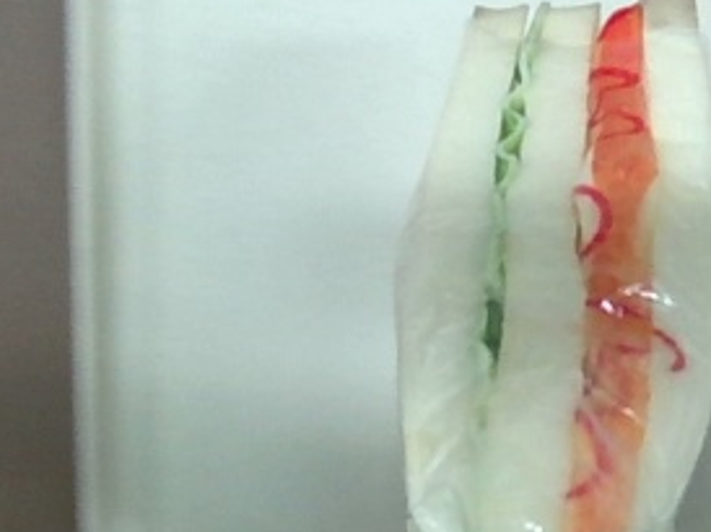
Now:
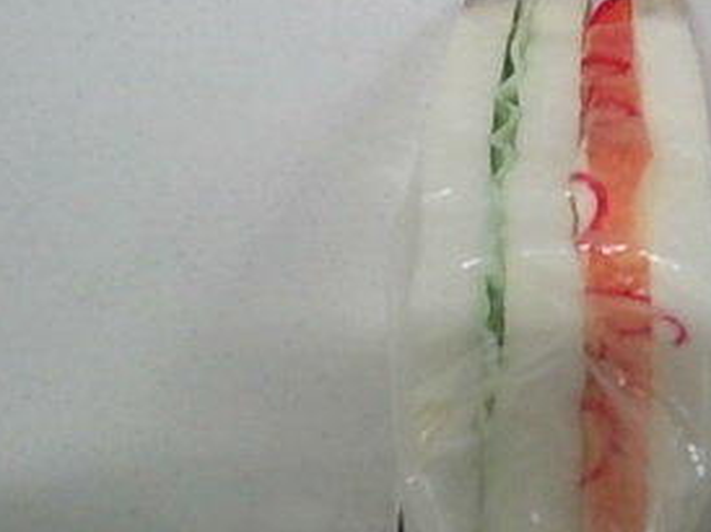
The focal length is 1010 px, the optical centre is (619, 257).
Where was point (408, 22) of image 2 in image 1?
hidden
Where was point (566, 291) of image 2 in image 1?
moved
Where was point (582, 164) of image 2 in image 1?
moved
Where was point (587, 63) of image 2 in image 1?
moved
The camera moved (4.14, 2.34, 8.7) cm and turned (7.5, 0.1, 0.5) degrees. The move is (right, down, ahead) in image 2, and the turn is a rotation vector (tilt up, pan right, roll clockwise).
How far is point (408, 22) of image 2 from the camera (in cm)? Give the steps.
Match in image 1: hidden, so can't triangulate
Depth by eye ≈ 21.0 cm
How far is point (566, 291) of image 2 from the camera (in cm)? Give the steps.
Match in image 1: it moved, so can't triangulate
Depth by eye ≈ 14.4 cm
